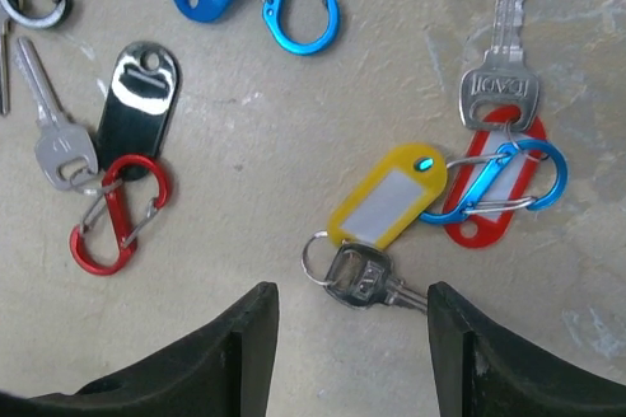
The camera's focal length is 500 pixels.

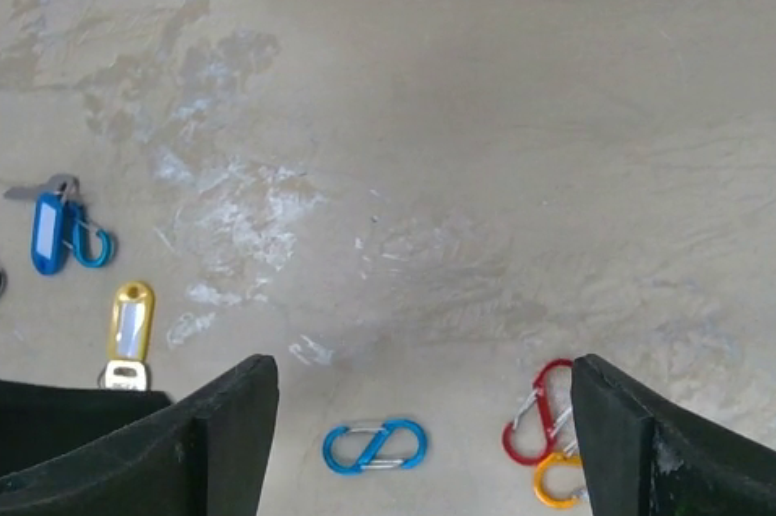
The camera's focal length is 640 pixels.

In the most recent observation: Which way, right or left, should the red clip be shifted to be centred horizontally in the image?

Left.

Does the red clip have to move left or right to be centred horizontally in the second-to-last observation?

Right.

